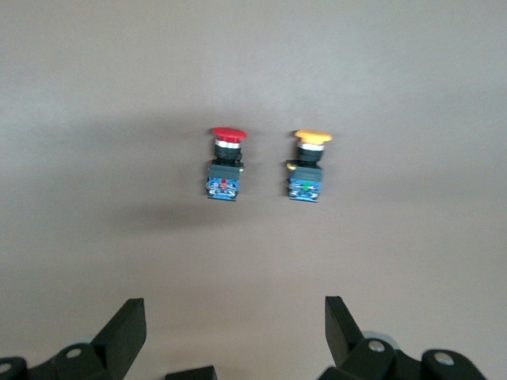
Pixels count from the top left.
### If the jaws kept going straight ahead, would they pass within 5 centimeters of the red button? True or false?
False.

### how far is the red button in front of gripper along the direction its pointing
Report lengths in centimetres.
17.0 centimeters.

